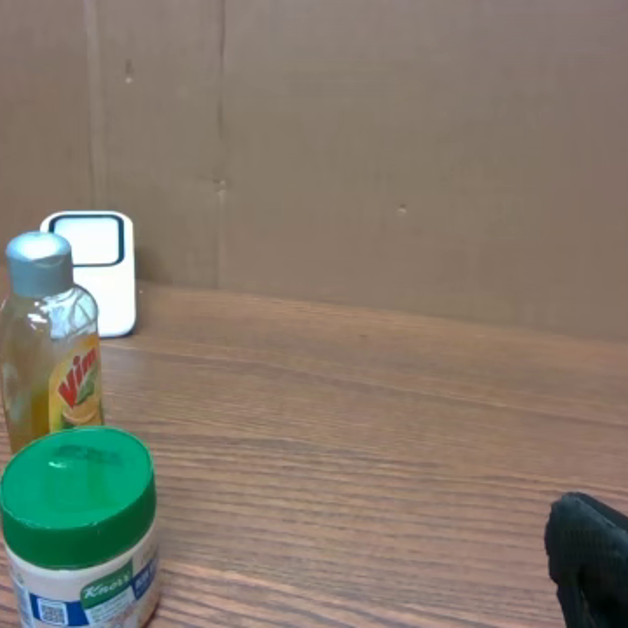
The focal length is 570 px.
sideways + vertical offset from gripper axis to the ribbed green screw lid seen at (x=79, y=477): Left 8.7cm, down 9.7cm.
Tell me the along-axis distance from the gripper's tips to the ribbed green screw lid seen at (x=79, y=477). About 12.2cm.
